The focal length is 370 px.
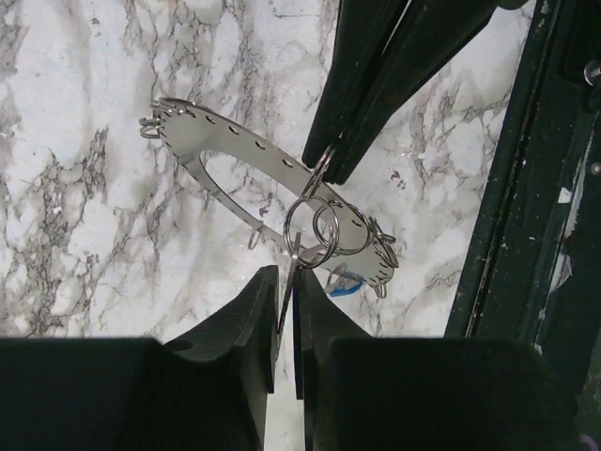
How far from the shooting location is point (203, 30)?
357 mm

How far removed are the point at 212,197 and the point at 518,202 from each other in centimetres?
31.1

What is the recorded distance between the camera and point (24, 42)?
0.348m

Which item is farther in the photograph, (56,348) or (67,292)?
(67,292)

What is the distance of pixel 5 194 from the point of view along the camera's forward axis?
0.346 m

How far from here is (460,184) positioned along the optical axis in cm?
37.2

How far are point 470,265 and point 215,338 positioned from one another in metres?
0.351

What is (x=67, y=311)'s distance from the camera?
348 millimetres

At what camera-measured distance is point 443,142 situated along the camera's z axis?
1.216 ft

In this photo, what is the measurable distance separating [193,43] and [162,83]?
1.94 inches

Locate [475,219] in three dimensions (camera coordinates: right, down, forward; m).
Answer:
(0.175, -0.011, 0.373)

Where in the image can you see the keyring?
(235, 141)

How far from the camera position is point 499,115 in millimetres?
374

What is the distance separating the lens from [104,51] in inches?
13.86

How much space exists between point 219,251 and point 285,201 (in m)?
0.080

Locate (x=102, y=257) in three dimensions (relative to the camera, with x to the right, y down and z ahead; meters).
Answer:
(-0.193, 0.027, 0.350)

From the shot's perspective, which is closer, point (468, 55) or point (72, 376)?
point (72, 376)

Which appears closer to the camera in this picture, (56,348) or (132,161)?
(56,348)
